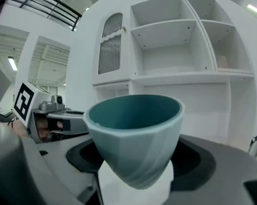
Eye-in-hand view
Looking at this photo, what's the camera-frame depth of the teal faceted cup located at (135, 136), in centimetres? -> ~3.7 cm.
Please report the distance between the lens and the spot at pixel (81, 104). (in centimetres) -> ~102.8 cm.
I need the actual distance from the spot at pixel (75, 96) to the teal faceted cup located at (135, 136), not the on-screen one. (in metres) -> ~1.405 m.
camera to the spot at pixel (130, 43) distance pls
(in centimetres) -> ~37.0 cm.
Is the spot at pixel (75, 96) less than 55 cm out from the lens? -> No.
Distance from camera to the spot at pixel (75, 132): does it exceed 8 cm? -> Yes.
